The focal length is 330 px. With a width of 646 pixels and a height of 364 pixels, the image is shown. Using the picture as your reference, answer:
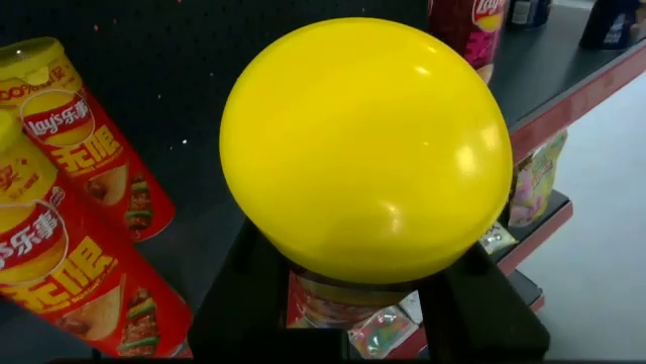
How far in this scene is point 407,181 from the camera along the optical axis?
2.67 inches

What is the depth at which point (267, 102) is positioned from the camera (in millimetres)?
75

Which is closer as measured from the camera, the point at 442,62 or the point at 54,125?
the point at 442,62

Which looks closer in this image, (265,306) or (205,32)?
(265,306)

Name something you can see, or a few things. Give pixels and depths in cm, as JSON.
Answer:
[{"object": "yellow lid", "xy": [364, 152], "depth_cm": 6.9}]

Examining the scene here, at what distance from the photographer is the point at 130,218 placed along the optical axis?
34.1 centimetres

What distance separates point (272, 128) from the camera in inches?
2.83

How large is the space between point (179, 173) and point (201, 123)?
8.4 centimetres

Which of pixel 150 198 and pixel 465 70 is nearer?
pixel 465 70

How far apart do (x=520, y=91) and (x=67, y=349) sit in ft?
1.934

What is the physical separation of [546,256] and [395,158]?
1444 millimetres

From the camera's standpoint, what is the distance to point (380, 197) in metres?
0.067

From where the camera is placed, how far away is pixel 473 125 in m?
0.073

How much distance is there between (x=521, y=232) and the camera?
0.777 meters

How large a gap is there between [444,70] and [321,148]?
0.120 ft

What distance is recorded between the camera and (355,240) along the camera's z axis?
66 millimetres

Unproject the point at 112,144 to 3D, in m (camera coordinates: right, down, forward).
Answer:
(-0.192, -0.039, 0.304)

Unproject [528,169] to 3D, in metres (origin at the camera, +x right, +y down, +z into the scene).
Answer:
(0.436, -0.036, 0.687)
